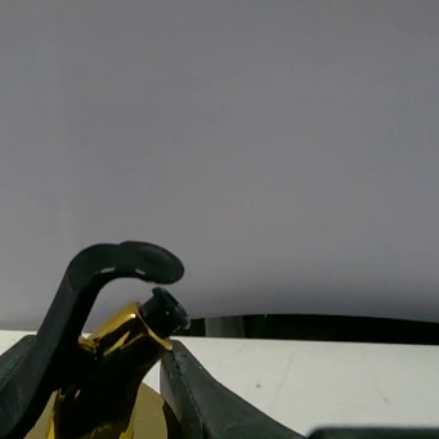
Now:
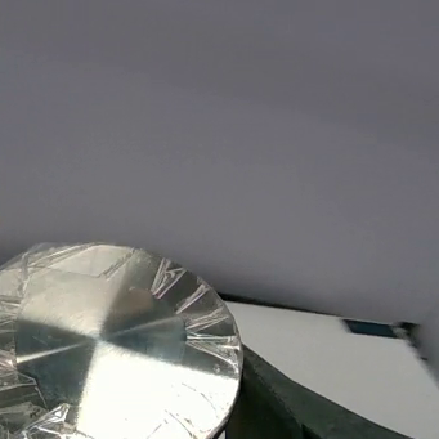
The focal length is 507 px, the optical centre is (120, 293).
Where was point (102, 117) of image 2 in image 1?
[290, 119]
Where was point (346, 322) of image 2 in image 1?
out of view
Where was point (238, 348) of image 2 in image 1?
moved
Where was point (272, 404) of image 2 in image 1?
on the gripper
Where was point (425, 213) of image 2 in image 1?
out of view
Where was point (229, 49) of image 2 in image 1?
out of view
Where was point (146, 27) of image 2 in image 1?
out of view
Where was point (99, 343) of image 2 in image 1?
out of view
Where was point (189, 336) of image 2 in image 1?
out of view
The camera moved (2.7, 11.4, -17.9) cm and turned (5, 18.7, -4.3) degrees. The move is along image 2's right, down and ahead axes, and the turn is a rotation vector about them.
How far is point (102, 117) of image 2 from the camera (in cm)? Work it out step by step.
Same point in image 1: (290, 119)
Lens distortion: small
Without the rotation = (290, 119) rotated by (-5, -18.7, 4.3) degrees = (127, 182)
Parallax in y = 182 - 117 = 65 px
Pixels from centre = 182 - 293 = -111 px
Depth = (focal length × move down - pixels from centre × move ahead) / parallax = (507 × 11.4 - (-111) × (-17.9)) / 65 = (5779.8 - 1986.9) / 65 = 3792.9 / 65 = 58.4 cm
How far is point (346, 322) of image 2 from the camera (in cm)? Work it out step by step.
Same point in image 1: out of view, so can't triangulate
Depth ≈ 82.7 cm
